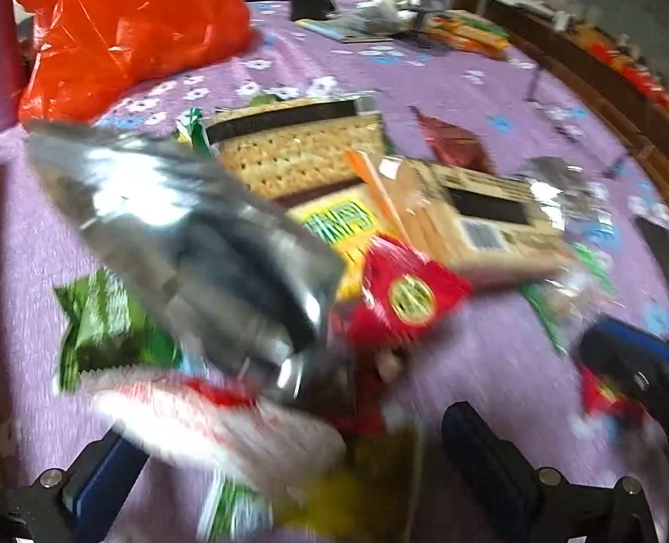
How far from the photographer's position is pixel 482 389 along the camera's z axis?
0.406 feet

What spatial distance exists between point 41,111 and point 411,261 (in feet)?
0.993

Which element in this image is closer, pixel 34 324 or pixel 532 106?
pixel 34 324

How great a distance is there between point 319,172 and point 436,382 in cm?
11.0

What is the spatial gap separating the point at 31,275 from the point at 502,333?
0.789 feet

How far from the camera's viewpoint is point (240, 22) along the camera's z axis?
0.268 metres

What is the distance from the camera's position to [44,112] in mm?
178

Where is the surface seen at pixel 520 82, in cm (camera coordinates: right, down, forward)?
(25.3, -25.7, 35.1)

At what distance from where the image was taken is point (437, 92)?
27.5 centimetres

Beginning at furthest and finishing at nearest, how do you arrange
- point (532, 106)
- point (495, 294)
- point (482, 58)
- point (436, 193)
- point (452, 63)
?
1. point (482, 58)
2. point (452, 63)
3. point (532, 106)
4. point (495, 294)
5. point (436, 193)

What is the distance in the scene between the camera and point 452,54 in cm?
36.8

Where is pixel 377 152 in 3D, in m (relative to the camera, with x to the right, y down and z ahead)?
(0.024, -0.064, 0.173)

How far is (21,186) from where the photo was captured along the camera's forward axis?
0.166 m

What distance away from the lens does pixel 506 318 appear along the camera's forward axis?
0.145 meters

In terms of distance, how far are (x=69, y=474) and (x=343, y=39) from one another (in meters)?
0.448

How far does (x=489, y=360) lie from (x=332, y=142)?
0.126 meters

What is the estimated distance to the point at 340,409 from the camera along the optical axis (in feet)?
0.319

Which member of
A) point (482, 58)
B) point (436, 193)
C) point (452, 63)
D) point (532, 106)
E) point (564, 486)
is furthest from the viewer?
point (482, 58)

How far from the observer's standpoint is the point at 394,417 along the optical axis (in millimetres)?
114

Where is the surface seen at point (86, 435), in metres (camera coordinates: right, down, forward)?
(-0.093, 0.060, 0.091)

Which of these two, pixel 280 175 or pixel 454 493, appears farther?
pixel 280 175

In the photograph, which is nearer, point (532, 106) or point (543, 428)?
point (543, 428)

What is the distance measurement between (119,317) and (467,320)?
14.0 centimetres
